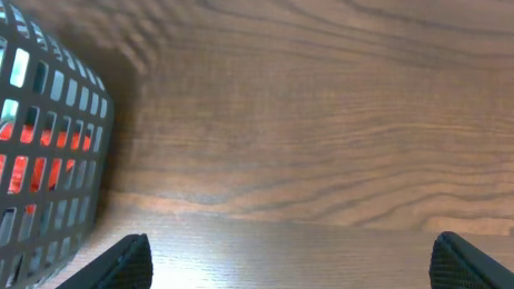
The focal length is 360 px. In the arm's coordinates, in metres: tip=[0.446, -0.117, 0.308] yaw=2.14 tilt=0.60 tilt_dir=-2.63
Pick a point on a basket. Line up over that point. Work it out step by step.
Basket: at (27, 108)
Where the gripper would land: (286, 210)
Offset right in the picture ≈ -0.188 m
Offset up in the picture ≈ 0.077 m
Picture right, in the arm's axes = (cos(yaw), sin(yaw)) = (cos(2.14), sin(2.14)) = (-0.539, 0.842)
Picture up, in the arm's axes = (-sin(yaw), cos(yaw)) = (-0.842, -0.539)
Move = offset right × picture right + offset up × picture up = -0.188 × (-0.539, 0.842) + 0.077 × (-0.842, -0.539) = (0.036, -0.200) m
Goal = tip + move = (0.446, -0.117) + (0.036, -0.200) = (0.482, -0.317) m
Length of the move = √(0.036² + (-0.200)²) = 0.203 m
Lined up before moving (within 0.02 m)? 0.203 ≥ 0.02, so no
